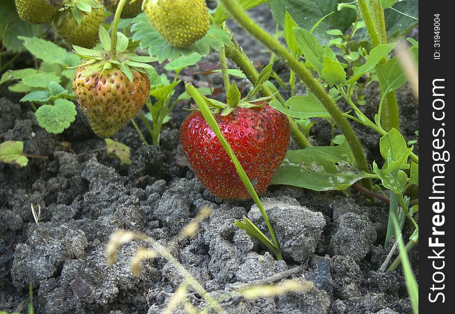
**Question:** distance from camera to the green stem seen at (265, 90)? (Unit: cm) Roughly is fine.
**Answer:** Depth: 28 centimeters.

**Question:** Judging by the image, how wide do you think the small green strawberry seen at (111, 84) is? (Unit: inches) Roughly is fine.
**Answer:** Around 1 inch, I'd say.

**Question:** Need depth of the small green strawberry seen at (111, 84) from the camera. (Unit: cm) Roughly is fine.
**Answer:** I'd say 25 centimeters.

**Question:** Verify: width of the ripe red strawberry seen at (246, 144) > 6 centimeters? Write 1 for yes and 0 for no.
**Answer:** 0

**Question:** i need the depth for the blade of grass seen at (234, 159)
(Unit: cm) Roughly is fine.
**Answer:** 24 centimeters.

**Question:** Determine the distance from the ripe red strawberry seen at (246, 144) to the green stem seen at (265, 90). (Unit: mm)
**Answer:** I'd say 34 millimeters.

